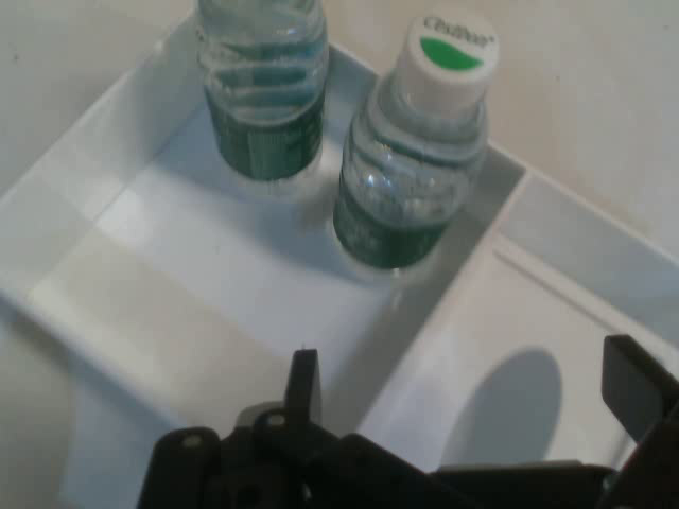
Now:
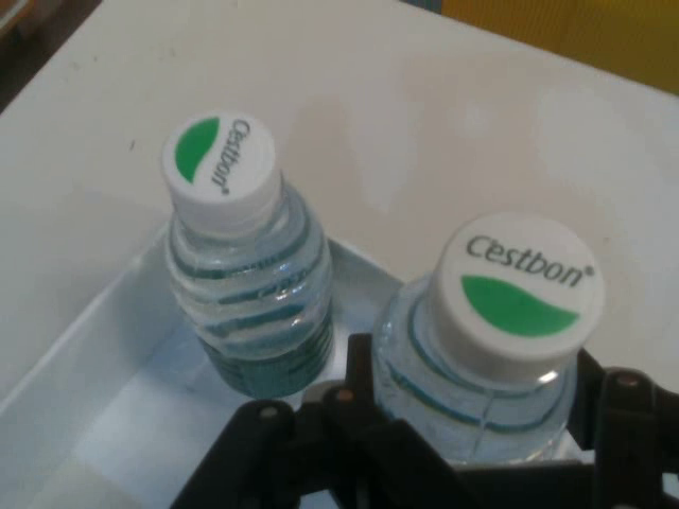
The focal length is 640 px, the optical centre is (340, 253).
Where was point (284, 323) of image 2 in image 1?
[288, 88]
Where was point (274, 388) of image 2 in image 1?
[273, 165]
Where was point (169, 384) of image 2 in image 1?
[178, 175]
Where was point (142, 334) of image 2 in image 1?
[157, 125]
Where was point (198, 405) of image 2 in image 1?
[204, 193]
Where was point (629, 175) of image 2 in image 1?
[588, 20]
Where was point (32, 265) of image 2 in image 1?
[51, 71]
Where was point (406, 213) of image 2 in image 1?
[389, 44]
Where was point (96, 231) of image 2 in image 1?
[107, 44]
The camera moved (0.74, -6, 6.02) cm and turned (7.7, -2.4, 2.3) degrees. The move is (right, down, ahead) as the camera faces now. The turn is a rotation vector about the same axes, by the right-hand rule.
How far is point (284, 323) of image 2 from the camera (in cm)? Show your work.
Same point in image 1: (288, 88)
Lens distortion: small
With the camera's turn undone = (288, 88) rotated by (-7.7, 2.4, -2.3) degrees = (311, 179)
Shift in y = 179 - 323 = -144 px
Pixels from centre = 179 - 253 = -74 px
Depth = (focal length * move down - pixels from centre * move ahead) / shift = (640 * (-6) - (-74) * 6.02) / (-144) = (-3840 - (-445.48)) / (-144) = -3394.52 / (-144) = 23.6 cm
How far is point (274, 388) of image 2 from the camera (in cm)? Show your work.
Same point in image 1: (273, 165)
Lens distortion: small
With the camera's turn undone = (273, 165) rotated by (-7.7, 2.4, -2.3) degrees = (299, 254)
Shift in y = 254 - 388 = -134 px
Pixels from centre = 254 - 253 = 1 px
Depth = (focal length * move down - pixels from centre * move ahead) / shift = (640 * (-6) - 1 * 6.02) / (-134) = (-3840 - 6.02) / (-134) = -3846.02 / (-134) = 28.7 cm
